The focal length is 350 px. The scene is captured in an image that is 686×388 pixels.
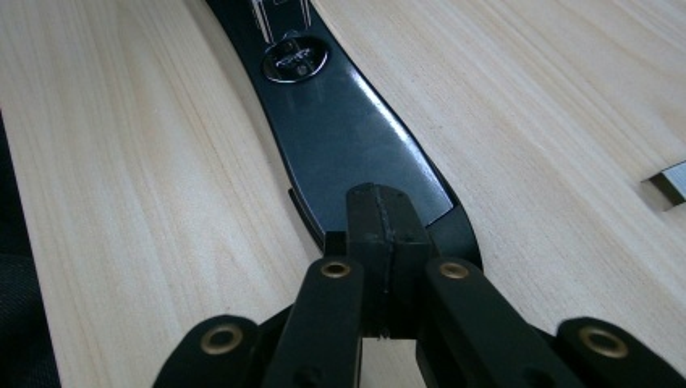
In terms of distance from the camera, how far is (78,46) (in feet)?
0.574

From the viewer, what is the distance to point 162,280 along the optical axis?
0.419 ft

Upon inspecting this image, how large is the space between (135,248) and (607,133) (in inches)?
7.44

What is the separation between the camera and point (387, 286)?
2.98 inches

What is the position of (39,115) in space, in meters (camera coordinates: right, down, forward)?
(-0.139, -0.036, 0.160)

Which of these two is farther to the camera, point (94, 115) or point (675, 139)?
point (94, 115)

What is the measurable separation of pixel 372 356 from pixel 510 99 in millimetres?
115

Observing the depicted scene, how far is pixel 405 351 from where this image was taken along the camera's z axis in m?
0.113

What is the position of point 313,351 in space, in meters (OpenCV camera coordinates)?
(-0.004, 0.023, 0.050)

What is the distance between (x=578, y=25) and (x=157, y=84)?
195 mm

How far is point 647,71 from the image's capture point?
0.483 ft

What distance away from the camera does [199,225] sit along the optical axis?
135mm

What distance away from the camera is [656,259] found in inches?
4.69

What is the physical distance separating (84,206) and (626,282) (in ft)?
0.664

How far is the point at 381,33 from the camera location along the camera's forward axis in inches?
6.48

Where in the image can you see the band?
(348, 138)

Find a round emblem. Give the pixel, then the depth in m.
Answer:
[296, 57], 0.140 m

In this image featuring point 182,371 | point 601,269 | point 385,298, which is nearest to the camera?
point 182,371

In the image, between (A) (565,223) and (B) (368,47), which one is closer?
(A) (565,223)
